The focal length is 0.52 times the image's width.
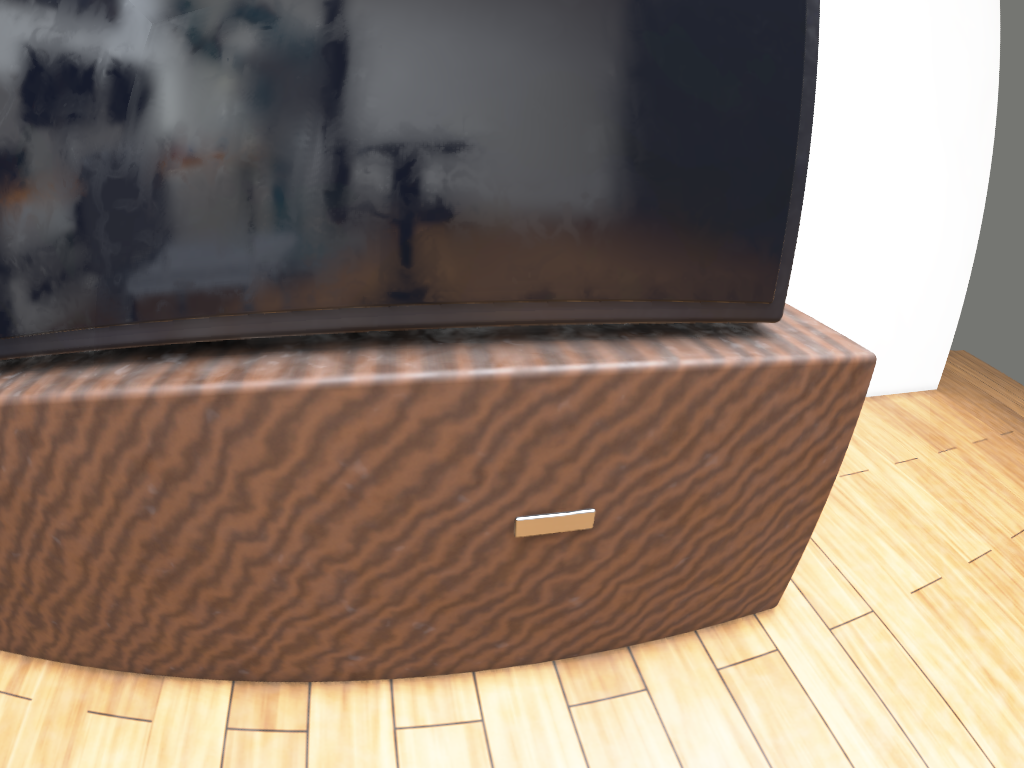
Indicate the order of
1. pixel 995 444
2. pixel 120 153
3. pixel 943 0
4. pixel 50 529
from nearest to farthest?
pixel 120 153, pixel 50 529, pixel 943 0, pixel 995 444

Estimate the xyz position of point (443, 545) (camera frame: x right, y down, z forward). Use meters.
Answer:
(-0.081, 0.192, 0.610)

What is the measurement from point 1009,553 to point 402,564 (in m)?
1.473

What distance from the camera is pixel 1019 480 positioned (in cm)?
118.4

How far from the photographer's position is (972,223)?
4.821ft

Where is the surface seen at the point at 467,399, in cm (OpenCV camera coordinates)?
(-4.4, 1.5, 52.9)

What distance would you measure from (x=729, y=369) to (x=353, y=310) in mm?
421

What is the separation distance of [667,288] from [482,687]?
63.2 cm

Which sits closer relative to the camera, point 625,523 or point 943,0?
point 625,523

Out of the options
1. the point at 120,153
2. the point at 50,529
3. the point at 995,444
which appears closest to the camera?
the point at 120,153

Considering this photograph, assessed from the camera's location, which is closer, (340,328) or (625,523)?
(340,328)

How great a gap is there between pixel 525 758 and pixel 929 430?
173.8 cm

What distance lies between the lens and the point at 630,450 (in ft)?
1.973

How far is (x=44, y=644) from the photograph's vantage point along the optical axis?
574 millimetres

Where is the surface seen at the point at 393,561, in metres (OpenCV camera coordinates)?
(-0.143, 0.214, 0.607)

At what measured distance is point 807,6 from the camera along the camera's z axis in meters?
0.454

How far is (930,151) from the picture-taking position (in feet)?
4.270

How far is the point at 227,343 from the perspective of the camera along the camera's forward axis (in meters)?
0.561

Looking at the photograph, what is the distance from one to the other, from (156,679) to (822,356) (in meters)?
1.112

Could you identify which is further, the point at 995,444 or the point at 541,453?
the point at 995,444

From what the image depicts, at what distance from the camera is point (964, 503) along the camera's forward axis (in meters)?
1.107

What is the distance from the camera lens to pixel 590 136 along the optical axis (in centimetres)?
48.9

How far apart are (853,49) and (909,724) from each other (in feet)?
5.463
